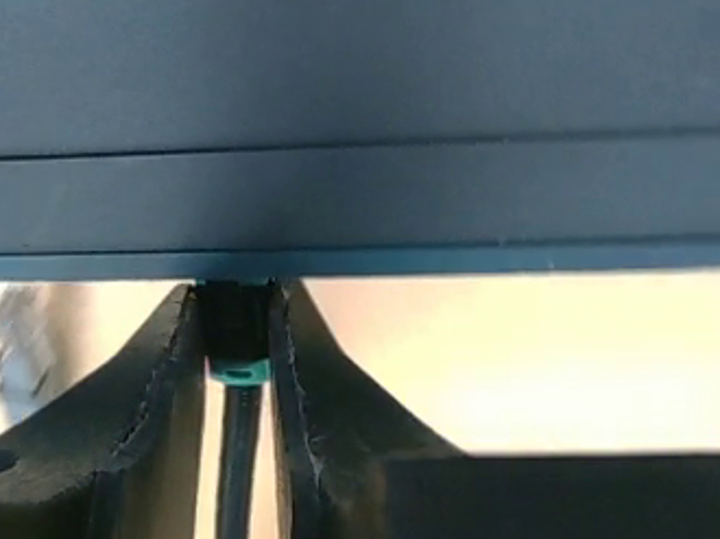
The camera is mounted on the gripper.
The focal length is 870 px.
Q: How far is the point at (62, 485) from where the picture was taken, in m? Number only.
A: 0.065
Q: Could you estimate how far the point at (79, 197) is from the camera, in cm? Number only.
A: 12.3
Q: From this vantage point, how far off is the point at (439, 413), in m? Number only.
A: 0.193
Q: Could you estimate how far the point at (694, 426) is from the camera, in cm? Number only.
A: 19.3
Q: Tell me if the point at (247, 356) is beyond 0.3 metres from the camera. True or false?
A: false
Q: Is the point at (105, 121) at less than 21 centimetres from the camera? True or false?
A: true
